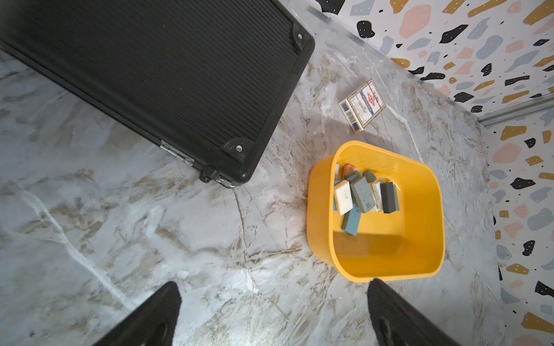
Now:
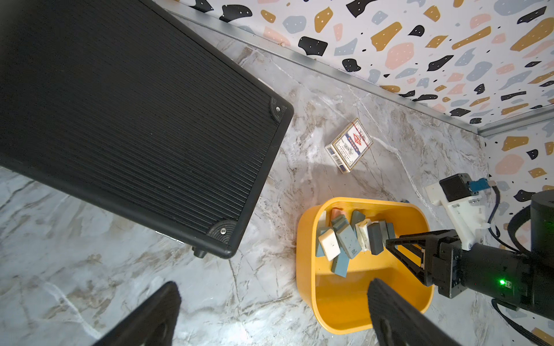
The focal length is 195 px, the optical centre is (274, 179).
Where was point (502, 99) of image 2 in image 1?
[506, 83]
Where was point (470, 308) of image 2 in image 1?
[470, 288]
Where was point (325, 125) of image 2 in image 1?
[339, 81]
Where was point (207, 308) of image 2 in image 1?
[212, 248]
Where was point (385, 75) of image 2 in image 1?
[398, 45]
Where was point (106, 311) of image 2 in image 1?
[96, 235]
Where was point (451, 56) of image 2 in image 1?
[465, 26]
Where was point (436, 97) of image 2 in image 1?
[443, 76]
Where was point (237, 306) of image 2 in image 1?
[244, 251]
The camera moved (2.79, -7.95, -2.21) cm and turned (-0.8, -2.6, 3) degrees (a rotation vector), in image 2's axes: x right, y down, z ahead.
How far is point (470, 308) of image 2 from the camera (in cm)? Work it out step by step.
Match in image 1: (470, 288)
Lens distortion: small, but non-square pixels can throw off triangulation
Estimated depth ≈ 46.4 cm
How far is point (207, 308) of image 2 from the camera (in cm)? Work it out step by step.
Match in image 1: (212, 248)
Lens distortion: small, but non-square pixels can throw off triangulation
Estimated depth ≈ 24.8 cm
